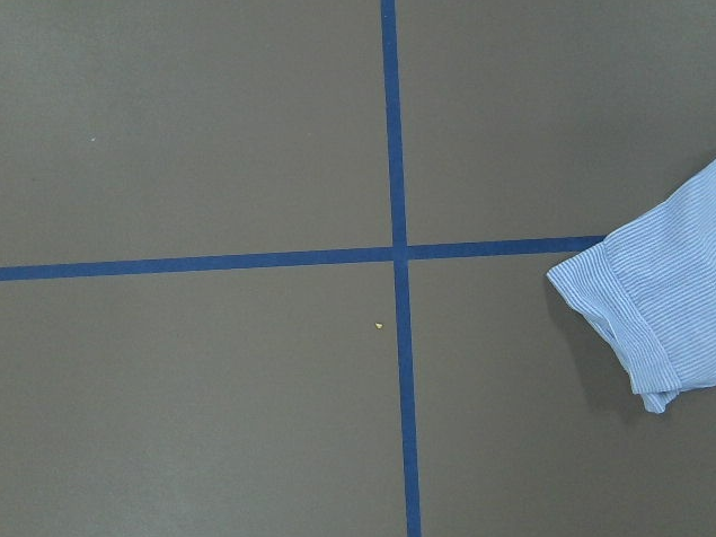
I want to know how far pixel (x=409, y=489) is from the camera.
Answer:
approx. 367 millimetres
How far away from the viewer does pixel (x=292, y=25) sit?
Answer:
approx. 368 millimetres
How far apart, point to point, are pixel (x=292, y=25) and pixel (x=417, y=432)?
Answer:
approx. 298 millimetres
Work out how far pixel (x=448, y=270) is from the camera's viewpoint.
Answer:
approx. 363 millimetres
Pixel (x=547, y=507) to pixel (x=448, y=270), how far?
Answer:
approx. 177 millimetres
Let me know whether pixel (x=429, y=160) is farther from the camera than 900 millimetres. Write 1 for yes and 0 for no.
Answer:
0
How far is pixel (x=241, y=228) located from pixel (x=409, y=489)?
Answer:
approx. 218 millimetres
